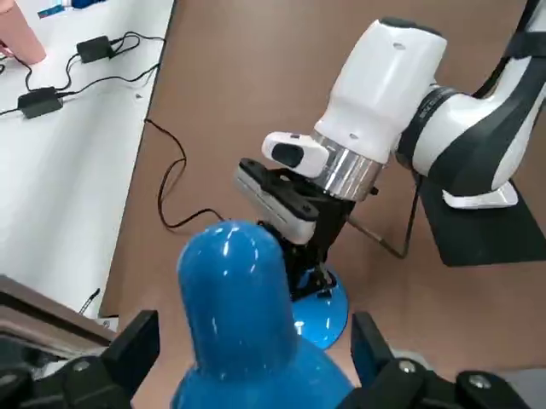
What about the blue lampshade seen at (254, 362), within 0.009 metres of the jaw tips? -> nope
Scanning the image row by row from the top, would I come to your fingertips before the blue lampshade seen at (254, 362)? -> yep
